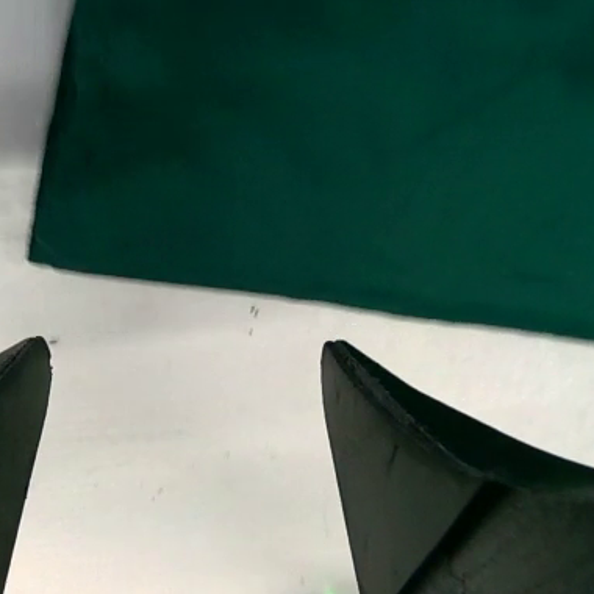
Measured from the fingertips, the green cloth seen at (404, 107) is 13.1 centimetres away.
